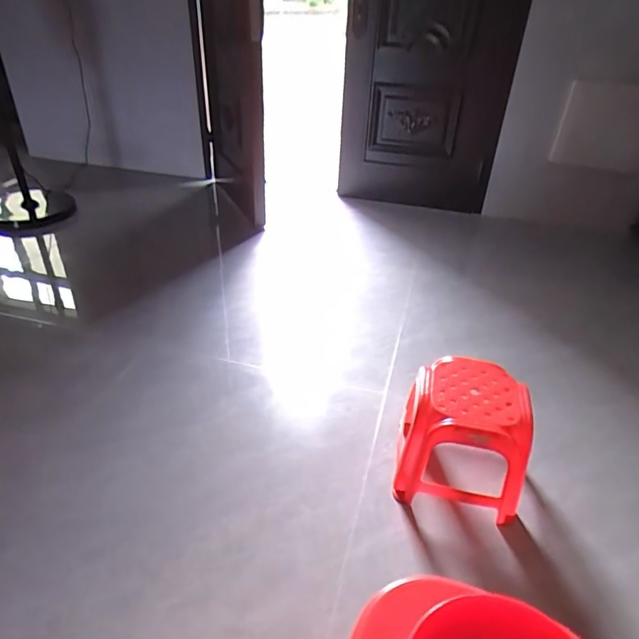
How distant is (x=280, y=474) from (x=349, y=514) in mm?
209

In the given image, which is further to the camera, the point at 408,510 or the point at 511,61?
the point at 511,61

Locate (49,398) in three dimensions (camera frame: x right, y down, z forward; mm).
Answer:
(-853, 251, 1549)

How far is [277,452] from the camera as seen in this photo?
4.323 feet

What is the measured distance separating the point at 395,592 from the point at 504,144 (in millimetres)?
2413

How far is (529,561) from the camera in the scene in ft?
3.576

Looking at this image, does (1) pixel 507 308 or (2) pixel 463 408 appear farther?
(1) pixel 507 308

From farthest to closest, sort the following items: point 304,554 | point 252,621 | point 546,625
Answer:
point 304,554 → point 252,621 → point 546,625

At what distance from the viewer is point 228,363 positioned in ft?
5.264

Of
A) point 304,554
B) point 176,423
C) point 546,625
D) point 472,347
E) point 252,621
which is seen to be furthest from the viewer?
point 472,347

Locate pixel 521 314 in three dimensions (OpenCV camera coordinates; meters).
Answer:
(0.821, -0.022, 1.996)

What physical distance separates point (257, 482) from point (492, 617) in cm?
84.7

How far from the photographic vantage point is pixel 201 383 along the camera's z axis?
1538 mm

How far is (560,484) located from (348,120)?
1978 mm

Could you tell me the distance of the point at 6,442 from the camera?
1.349m

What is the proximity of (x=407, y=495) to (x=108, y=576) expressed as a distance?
68.9 cm

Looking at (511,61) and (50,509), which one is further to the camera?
(511,61)

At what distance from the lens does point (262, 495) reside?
3.910 ft

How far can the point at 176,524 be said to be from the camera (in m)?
1.124

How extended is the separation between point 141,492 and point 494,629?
3.142 ft

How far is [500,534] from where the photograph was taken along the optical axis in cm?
113.4

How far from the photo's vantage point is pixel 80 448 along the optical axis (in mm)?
1327

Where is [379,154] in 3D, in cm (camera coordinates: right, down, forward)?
(34.1, -93.9, 278.3)
